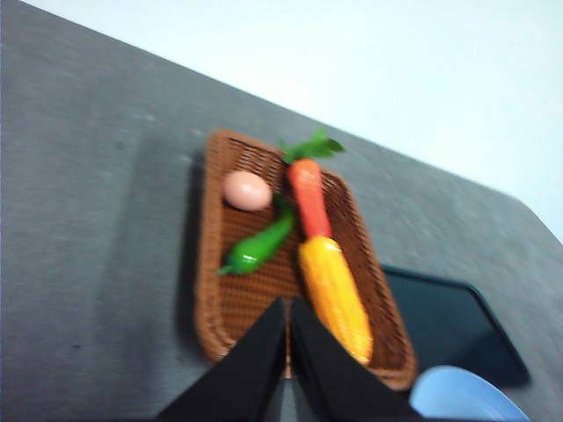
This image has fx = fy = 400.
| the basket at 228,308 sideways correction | left: 5 centimetres |
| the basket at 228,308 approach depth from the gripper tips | 20 centimetres |
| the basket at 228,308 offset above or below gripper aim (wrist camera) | down: 13 centimetres |
